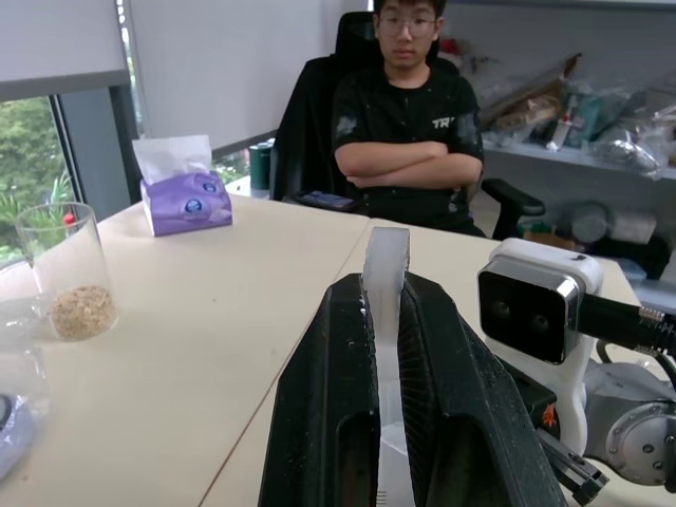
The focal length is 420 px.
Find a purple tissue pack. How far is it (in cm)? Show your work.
Pixel: (191, 201)
Edge pixels: (145, 209), (228, 195)
Apparent size = √((228 - 145)² + (209 - 195)²) = 84 px
Physical size ≈ 11.8 cm
Depth = focal length × physical size / apparent size = 420 × 11.8 / 84 = 59.0 cm
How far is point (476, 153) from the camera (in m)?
1.104
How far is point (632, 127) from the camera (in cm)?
132.6
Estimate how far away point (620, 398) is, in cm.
22.7
